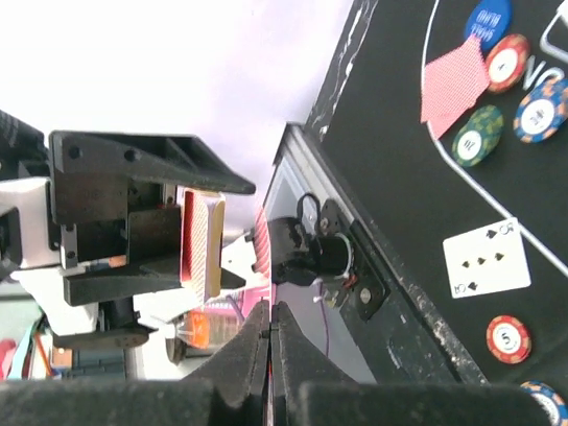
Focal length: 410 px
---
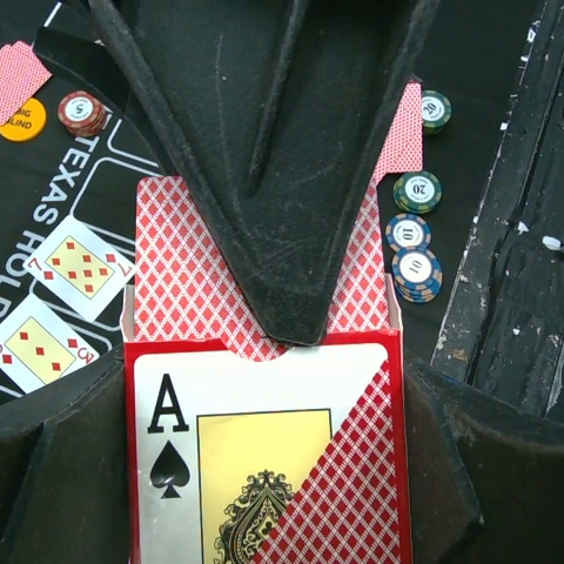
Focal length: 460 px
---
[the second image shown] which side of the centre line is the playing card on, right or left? left
